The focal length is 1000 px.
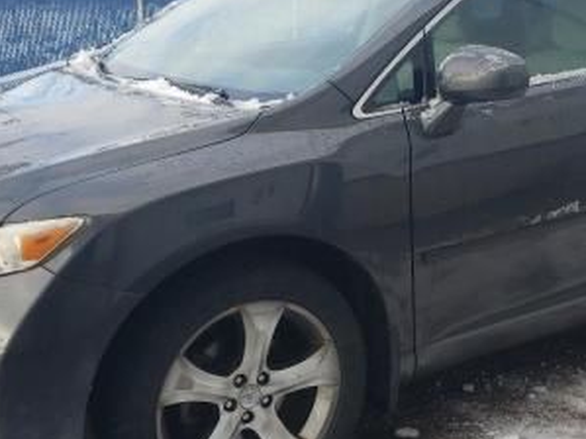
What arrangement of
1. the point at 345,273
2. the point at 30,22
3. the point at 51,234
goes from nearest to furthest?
the point at 51,234 < the point at 345,273 < the point at 30,22

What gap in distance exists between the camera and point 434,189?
3.02m

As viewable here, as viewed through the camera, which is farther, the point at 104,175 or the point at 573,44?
the point at 573,44

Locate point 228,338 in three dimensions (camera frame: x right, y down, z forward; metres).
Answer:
(-0.18, 0.33, 2.83)

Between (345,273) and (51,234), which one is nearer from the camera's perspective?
(51,234)

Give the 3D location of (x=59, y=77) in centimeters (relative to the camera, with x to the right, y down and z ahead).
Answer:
(-85, -52, 373)

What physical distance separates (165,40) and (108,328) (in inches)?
66.2

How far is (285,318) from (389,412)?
1.93 ft

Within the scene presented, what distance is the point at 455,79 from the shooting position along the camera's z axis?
295cm

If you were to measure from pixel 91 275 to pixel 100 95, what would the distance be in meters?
1.00

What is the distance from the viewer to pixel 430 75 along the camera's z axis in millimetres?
3090

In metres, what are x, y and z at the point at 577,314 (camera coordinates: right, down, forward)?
(1.02, 0.34, 3.52)

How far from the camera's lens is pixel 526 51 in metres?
3.34

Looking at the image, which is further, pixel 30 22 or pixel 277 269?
pixel 30 22

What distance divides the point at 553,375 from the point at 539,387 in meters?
0.14

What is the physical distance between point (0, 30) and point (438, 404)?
9542mm

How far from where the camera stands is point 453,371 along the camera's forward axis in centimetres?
394

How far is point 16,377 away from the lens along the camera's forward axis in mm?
2474

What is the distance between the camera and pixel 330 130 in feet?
9.47

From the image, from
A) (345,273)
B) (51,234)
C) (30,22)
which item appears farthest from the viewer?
(30,22)

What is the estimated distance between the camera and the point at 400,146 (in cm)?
297

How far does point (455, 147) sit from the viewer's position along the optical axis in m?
3.06

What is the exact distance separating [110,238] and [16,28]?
33.1ft
